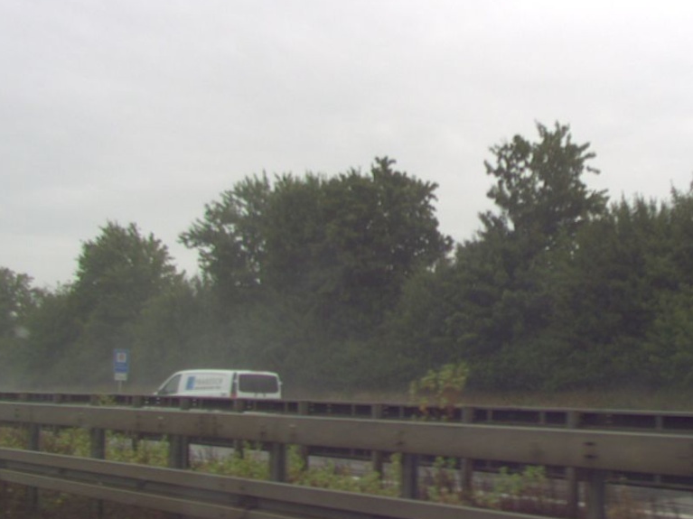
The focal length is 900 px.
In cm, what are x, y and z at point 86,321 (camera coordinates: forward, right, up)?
(6359, -1738, -422)

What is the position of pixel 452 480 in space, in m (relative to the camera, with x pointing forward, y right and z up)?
(8.68, 1.04, -2.11)

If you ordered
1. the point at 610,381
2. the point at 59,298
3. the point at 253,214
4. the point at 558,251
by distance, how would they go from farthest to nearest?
the point at 59,298 → the point at 253,214 → the point at 558,251 → the point at 610,381

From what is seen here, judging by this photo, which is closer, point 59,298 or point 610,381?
point 610,381

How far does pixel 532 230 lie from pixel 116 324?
32.2m

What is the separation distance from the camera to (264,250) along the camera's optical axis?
1985 inches

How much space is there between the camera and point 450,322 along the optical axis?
37.6 meters

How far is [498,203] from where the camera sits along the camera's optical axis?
38.3m

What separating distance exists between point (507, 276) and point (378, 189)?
10.0 meters

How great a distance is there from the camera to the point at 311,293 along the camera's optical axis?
4665 cm

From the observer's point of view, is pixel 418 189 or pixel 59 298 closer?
pixel 418 189

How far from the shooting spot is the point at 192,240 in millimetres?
50932

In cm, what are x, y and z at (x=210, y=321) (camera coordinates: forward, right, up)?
(5206, -756, -348)

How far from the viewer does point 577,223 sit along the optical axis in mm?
39354

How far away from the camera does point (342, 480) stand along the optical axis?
10.7 meters

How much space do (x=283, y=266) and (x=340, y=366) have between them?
6798 millimetres

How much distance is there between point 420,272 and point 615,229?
12574 millimetres

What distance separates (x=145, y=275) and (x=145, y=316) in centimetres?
380

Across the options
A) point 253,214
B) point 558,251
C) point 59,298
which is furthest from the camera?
point 59,298

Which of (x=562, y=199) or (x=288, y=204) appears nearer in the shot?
(x=562, y=199)

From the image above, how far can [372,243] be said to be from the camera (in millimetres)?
43657

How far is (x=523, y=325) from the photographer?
35995mm

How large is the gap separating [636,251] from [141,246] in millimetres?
40455
